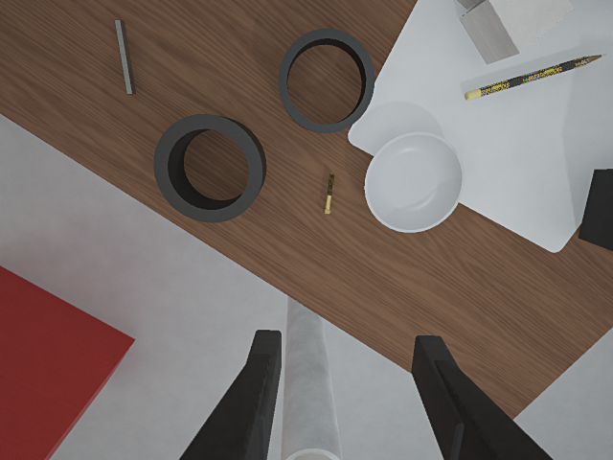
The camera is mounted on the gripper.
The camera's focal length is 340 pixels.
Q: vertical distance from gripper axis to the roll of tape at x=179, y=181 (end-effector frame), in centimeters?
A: up by 1.2
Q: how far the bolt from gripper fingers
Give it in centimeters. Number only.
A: 28.0
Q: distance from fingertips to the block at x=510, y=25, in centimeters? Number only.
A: 32.4
